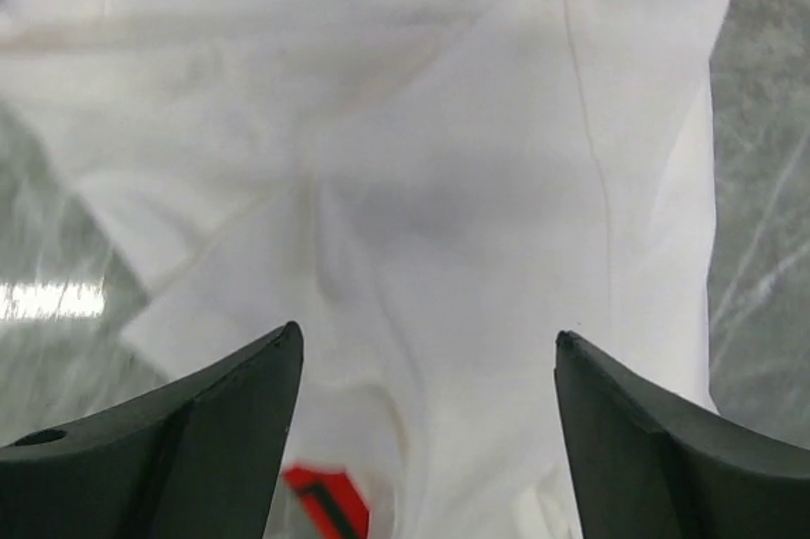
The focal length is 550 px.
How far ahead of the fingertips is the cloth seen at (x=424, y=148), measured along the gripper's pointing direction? Still 0.09 m.
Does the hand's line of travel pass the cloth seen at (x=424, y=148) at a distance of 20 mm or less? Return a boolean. true
